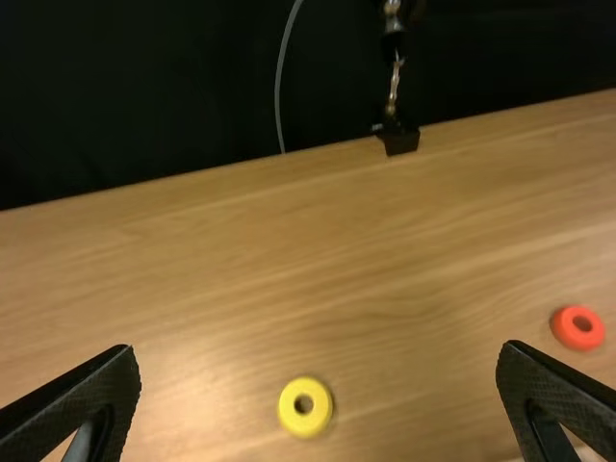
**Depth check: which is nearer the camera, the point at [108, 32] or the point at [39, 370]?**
the point at [39, 370]

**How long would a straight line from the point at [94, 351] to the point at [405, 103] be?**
59.4 centimetres

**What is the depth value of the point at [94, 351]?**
37.1 centimetres

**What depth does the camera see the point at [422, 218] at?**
45.7 centimetres

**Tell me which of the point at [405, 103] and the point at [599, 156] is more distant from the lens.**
the point at [405, 103]

